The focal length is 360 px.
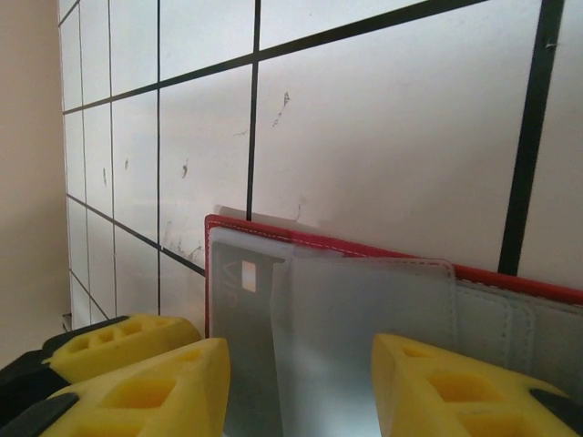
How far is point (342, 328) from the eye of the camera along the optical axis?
10.6 cm

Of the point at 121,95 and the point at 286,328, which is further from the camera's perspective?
the point at 121,95

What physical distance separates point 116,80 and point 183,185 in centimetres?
13.9

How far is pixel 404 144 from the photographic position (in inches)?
3.78

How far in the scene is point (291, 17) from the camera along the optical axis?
0.12 meters

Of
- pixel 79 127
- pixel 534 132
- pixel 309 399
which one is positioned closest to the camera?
pixel 534 132

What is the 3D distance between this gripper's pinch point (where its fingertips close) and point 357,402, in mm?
28

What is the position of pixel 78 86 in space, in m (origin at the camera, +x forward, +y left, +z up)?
(0.367, 0.219, 0.140)

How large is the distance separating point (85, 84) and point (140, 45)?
15.5 cm

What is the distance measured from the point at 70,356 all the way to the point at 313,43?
6.50 inches

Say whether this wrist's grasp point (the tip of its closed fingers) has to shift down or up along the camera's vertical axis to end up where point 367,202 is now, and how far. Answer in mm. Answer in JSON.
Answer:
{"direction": "up", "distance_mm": 40}

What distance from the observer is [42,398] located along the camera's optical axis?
0.16 metres

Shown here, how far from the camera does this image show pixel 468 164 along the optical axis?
8.4cm

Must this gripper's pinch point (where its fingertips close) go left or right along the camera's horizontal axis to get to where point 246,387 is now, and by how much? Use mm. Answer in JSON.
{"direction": "left", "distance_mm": 20}

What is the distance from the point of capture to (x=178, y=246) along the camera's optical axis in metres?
0.21

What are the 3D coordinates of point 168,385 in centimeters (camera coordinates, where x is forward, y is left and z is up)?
(7.0, 2.4, -3.2)

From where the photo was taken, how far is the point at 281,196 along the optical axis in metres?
0.14

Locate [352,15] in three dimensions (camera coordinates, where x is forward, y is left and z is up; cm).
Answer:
(10.5, -1.8, 6.1)

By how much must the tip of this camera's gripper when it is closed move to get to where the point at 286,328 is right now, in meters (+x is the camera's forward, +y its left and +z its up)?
(0.030, 0.004, -0.002)

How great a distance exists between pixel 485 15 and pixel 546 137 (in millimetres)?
30

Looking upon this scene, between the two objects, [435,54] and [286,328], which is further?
[286,328]

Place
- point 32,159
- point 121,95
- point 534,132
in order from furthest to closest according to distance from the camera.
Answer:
point 32,159, point 121,95, point 534,132

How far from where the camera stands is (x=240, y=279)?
0.14 m

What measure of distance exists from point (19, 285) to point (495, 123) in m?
0.60

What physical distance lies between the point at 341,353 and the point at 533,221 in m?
0.06

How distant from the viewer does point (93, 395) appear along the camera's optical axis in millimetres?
64

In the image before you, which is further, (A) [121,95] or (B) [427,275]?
(A) [121,95]
